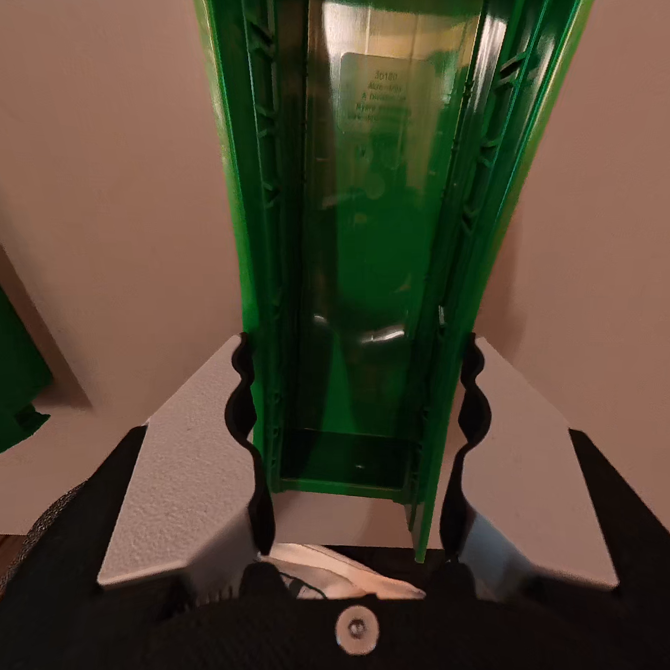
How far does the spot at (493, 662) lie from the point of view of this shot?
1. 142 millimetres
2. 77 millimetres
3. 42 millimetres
3.
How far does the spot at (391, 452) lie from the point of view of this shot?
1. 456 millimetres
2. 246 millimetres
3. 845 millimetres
2.
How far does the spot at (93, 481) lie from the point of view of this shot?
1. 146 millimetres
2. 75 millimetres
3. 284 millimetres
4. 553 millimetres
2.
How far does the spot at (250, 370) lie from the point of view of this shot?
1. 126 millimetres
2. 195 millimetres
1.
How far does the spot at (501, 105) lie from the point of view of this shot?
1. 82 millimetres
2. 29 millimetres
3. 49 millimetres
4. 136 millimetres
4.
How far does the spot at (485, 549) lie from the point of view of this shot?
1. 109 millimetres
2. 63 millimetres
2.
